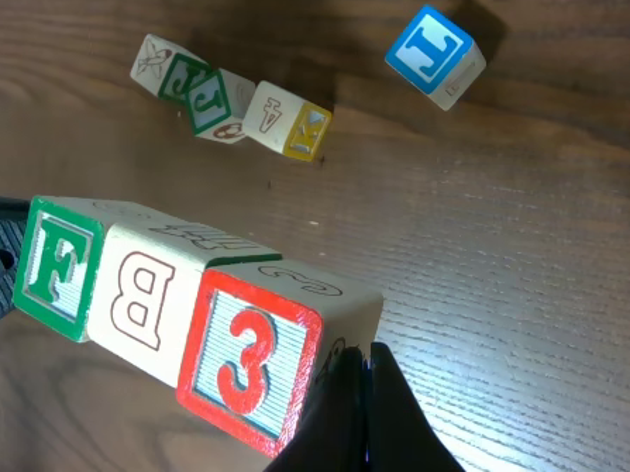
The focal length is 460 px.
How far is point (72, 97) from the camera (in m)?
0.356
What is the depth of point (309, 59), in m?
0.259
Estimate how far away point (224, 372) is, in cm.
8.8
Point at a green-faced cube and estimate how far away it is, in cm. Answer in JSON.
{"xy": [219, 97], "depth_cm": 24.9}
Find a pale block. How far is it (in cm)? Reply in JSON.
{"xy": [283, 312], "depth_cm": 8.4}
